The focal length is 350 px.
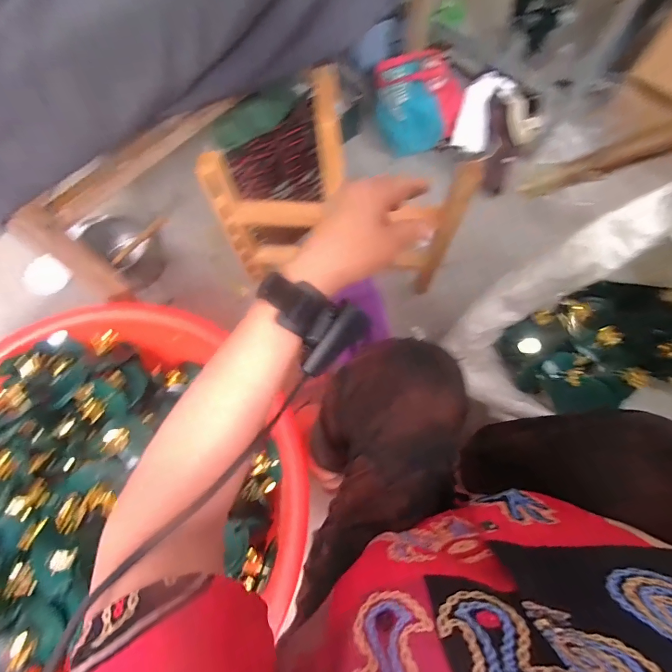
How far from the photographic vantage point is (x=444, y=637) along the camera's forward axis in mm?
193

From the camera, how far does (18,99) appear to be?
1.085 ft

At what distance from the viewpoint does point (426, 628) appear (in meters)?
0.201

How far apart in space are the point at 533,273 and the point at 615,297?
0.272 m

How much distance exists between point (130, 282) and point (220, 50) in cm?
49.0

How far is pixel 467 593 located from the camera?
21.9 centimetres

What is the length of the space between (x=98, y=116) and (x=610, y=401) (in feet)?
2.400

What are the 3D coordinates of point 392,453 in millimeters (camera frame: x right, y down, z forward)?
(48, 100, 301)

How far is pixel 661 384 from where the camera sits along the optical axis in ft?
1.857

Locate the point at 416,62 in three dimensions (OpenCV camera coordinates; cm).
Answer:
(18.1, -61.8, 80.0)

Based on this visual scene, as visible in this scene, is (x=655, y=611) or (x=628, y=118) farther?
(x=628, y=118)

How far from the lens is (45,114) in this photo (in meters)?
0.347

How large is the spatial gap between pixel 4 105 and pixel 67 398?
0.394m

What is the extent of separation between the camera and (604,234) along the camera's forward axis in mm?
452

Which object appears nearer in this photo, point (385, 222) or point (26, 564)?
point (385, 222)

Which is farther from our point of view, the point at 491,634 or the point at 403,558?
the point at 403,558

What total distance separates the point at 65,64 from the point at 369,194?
342 millimetres

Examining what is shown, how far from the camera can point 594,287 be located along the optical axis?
0.661m

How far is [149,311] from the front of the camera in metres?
0.568

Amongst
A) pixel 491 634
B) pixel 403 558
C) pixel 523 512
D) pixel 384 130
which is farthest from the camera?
pixel 384 130

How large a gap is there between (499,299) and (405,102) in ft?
1.885

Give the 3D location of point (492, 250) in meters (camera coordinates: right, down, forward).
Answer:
(0.402, -0.221, 0.911)

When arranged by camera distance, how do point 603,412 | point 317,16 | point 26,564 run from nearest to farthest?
point 603,412 < point 26,564 < point 317,16
